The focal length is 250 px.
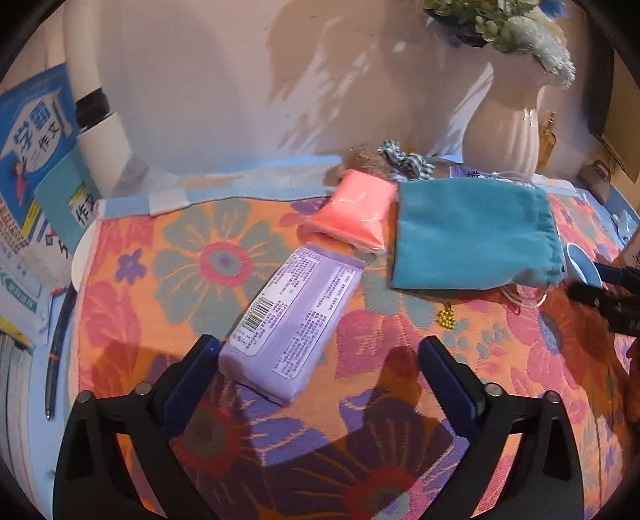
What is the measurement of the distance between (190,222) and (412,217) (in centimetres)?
16.1

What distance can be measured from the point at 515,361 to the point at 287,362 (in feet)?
0.458

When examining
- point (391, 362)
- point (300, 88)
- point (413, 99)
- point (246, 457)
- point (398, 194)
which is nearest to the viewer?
point (246, 457)

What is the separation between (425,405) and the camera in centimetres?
10.0

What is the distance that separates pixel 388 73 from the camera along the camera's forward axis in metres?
0.200

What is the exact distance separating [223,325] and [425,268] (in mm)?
121

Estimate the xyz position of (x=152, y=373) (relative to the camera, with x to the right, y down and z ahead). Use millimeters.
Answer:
(-92, 60, 105)

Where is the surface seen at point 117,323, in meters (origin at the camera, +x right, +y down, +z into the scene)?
(-0.127, 0.035, 0.114)

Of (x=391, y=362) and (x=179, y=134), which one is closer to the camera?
(x=391, y=362)

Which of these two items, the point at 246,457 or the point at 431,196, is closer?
the point at 246,457

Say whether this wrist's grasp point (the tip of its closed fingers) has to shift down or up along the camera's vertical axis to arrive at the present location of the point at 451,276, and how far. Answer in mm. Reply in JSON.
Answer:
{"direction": "up", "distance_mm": 29}

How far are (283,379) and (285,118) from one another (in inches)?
9.68

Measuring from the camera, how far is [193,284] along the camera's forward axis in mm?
139

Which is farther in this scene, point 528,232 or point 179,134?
point 179,134

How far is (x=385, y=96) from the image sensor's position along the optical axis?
8.80 inches

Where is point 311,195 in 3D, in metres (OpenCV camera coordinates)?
(-0.005, -0.059, 0.198)

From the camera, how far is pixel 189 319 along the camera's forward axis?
12.7 cm

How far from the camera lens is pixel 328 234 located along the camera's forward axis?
16.3 centimetres

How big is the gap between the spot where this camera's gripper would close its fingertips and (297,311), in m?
0.023

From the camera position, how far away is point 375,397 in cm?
10.5

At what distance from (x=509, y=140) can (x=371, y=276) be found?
7.75 inches

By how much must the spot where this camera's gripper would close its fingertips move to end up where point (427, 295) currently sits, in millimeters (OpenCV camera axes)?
(68, -17, 11)

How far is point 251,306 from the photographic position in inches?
4.48

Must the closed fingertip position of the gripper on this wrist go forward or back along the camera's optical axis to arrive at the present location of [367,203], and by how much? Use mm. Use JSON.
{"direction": "forward", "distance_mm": 28}

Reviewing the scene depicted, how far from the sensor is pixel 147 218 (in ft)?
0.511

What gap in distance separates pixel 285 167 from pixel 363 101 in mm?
119

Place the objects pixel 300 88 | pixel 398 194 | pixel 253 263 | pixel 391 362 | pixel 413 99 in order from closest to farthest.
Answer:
pixel 391 362, pixel 253 263, pixel 398 194, pixel 300 88, pixel 413 99
